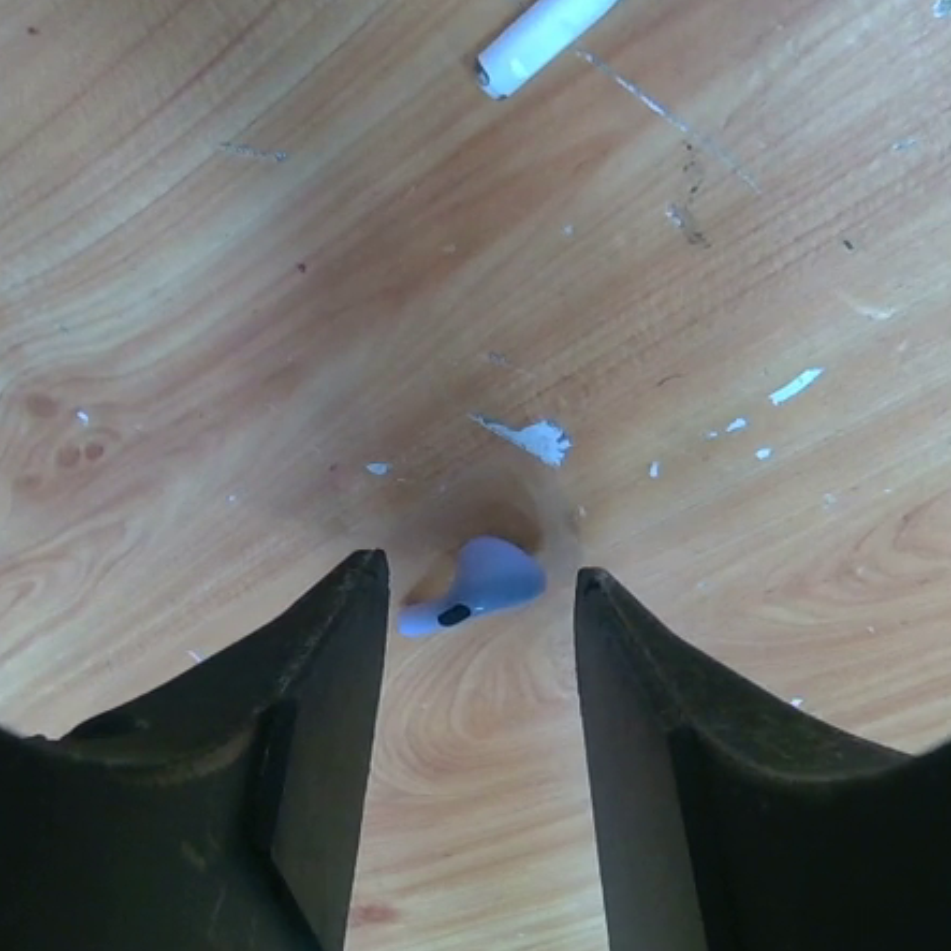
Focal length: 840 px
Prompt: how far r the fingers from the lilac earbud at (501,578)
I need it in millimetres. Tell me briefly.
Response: 5 millimeters.

